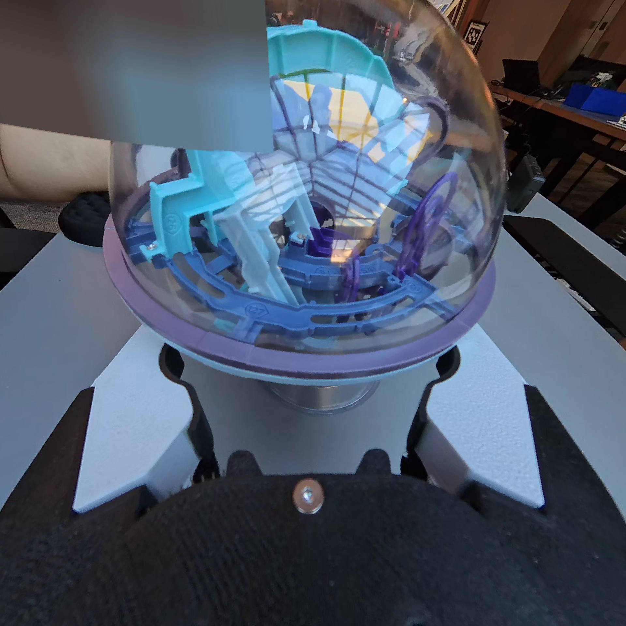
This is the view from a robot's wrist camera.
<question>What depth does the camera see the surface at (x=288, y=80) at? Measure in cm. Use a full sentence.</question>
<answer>Relative to the camera, the surface at (x=288, y=80) sits at a depth of 8 centimetres.</answer>
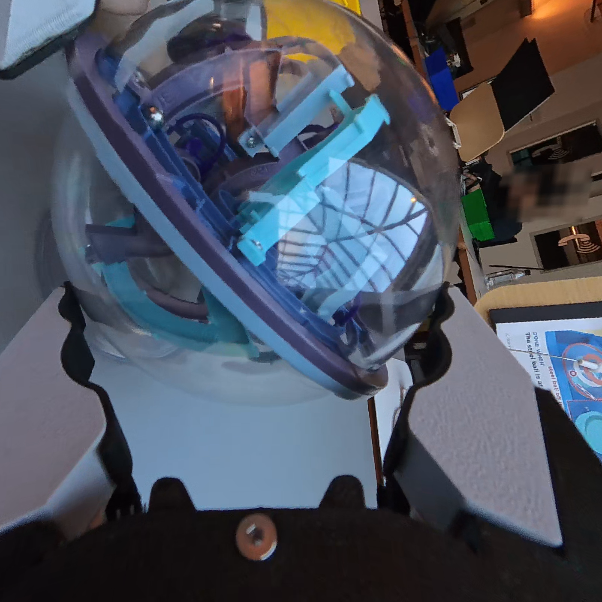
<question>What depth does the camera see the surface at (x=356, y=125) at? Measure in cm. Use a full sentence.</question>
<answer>Relative to the camera, the surface at (x=356, y=125) sits at a depth of 9 centimetres.</answer>
